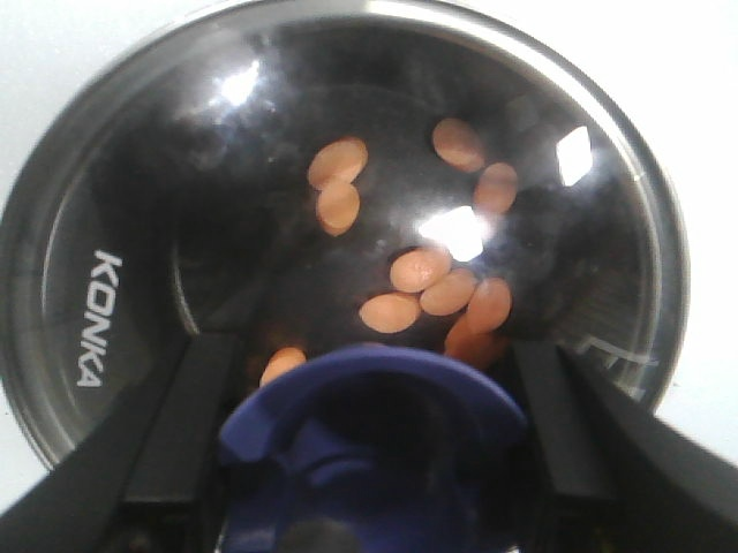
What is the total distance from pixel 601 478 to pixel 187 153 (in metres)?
0.167

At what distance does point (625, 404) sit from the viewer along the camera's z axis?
0.288 ft

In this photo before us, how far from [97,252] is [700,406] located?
0.271m

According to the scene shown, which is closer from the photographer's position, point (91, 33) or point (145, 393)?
point (145, 393)

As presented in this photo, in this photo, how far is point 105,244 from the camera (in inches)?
7.70

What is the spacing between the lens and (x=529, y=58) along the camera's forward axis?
0.170 metres

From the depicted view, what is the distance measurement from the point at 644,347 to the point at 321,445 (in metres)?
0.136

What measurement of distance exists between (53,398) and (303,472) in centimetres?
10.2

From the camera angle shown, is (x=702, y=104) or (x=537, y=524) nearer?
(x=537, y=524)

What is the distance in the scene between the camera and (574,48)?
23.2 cm

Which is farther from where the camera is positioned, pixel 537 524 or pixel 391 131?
pixel 391 131

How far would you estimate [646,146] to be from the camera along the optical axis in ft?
0.580

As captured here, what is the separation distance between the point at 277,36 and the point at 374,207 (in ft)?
0.293

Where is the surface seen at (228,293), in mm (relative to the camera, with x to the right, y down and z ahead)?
(-60, 18, 239)

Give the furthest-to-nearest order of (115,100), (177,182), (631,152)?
(177,182) → (631,152) → (115,100)

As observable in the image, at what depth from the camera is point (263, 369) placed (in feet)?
0.809

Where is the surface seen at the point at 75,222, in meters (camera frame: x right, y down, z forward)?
(-0.088, -0.008, 0.170)

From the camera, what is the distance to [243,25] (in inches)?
6.07

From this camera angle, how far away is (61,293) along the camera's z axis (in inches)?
6.60

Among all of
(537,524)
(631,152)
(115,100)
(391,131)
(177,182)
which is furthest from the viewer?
(391,131)

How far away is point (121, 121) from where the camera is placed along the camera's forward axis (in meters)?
0.157

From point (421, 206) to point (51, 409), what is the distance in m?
0.149

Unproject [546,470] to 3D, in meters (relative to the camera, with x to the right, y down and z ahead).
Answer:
(0.025, 0.031, 0.082)
